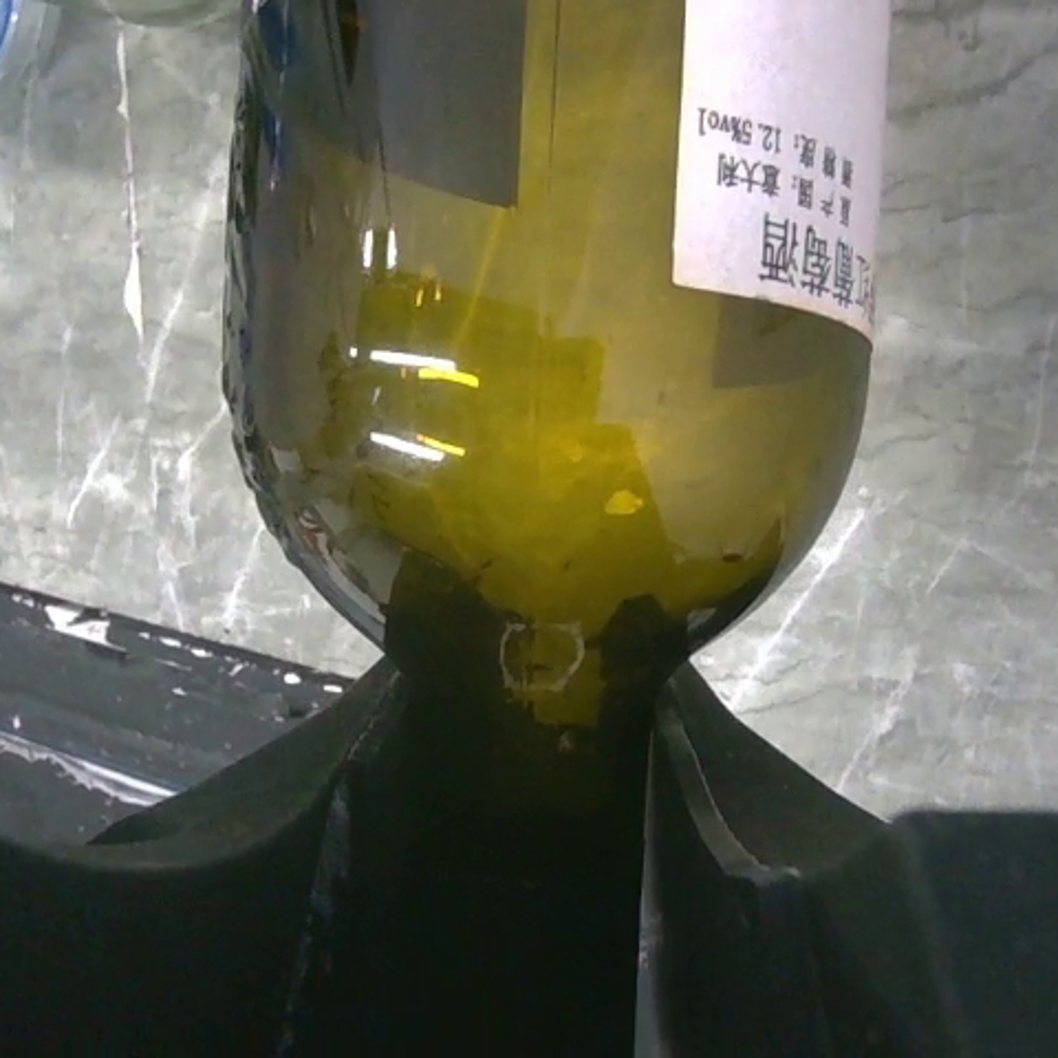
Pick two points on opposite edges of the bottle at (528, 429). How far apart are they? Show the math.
True span ~ 7.1 cm
Opposite edges: (234, 420), (855, 439)
Span in pixels = sqrt((855 - 234)**2 + (439 - 420)**2) = 621 px
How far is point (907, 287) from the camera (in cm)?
22.3
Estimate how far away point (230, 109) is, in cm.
27.2
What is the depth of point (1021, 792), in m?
0.248
